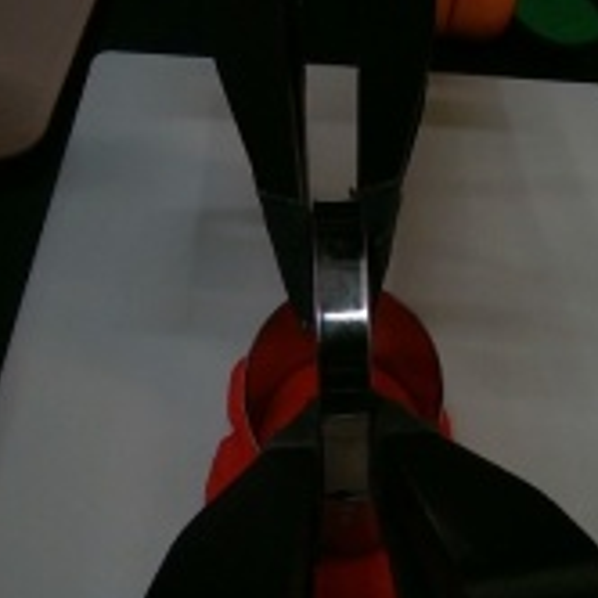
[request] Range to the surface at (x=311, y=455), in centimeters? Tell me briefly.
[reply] The depth is 11.3 centimetres.
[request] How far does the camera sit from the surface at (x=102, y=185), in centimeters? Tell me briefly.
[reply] 21.6 centimetres, roughly.
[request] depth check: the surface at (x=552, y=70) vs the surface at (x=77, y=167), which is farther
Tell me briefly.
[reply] I'd go with the surface at (x=552, y=70).
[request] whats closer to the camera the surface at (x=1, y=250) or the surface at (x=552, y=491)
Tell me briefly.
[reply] Closer: the surface at (x=552, y=491)
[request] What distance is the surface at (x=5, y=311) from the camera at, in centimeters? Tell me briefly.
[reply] Estimated at 18.8 centimetres.
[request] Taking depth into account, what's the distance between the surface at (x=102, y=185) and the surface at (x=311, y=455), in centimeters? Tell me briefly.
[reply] Somewhere around 13.9 centimetres.
